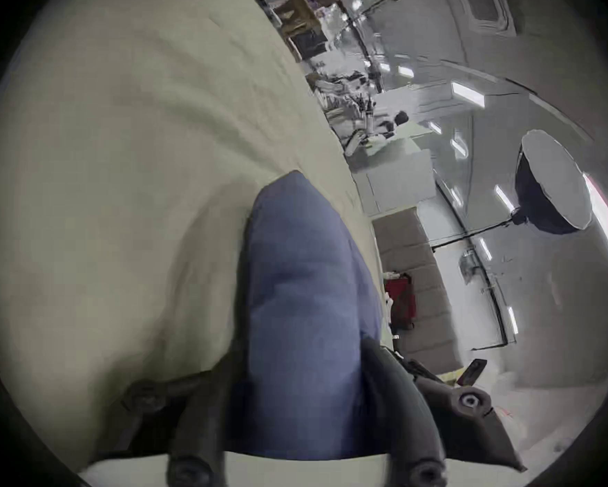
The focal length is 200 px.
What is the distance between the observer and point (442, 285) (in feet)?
2.979

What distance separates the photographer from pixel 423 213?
6.834 metres

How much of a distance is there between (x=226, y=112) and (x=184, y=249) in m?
0.130

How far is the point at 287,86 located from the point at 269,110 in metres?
0.239

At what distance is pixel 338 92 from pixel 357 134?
1.109m

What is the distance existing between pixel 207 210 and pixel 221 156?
0.049 metres

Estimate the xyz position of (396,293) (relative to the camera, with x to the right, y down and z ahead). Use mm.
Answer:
(469, 258, 910)

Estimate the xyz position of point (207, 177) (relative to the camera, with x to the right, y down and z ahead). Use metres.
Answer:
(-0.063, -0.042, 0.113)

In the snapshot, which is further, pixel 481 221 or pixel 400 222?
pixel 481 221

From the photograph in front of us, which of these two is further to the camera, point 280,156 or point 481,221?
point 481,221

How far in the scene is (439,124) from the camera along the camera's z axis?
5380mm

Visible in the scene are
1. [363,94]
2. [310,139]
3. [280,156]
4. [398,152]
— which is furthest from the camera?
[398,152]

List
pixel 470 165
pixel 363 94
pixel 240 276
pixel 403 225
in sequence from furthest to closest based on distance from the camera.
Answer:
pixel 470 165, pixel 363 94, pixel 403 225, pixel 240 276

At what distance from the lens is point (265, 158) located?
0.189m

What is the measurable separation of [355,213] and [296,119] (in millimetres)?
431

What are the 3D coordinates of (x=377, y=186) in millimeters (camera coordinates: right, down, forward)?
(1309, -1005, 3247)

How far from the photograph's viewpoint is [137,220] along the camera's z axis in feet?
0.224

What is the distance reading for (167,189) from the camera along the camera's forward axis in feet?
0.280

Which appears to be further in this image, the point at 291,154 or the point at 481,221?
the point at 481,221

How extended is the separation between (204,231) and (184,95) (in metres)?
0.103

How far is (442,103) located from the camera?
12.737 feet

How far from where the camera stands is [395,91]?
4.063 m

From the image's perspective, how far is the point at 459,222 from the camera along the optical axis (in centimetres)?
587.4
